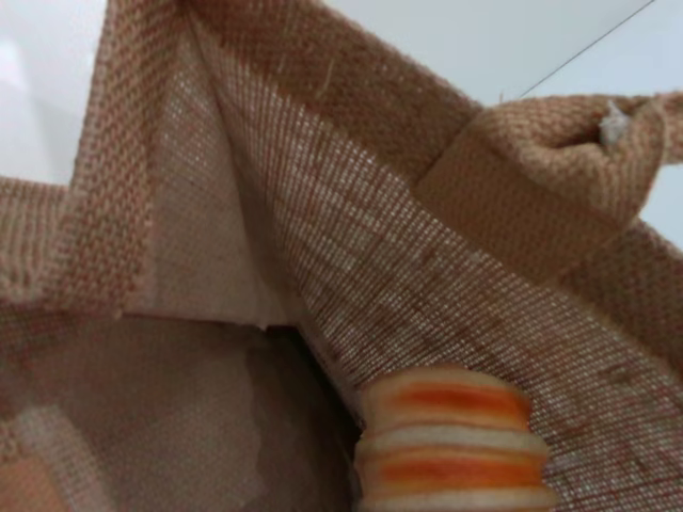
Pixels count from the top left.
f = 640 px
- How far is the surface at x=522, y=72 from where the picture was taken (millimeters)?
- about 599 mm
- How far from the camera would you say the surface at x=472, y=40 is (millimeters)?
- about 565 mm
- Give me the range from the camera to the surface at x=437, y=42. Answer in millimeters.
- about 555 mm
- Please give distance of the surface at x=437, y=42 from the surface at x=522, y=72. Answer in millimeters.
- about 96 mm
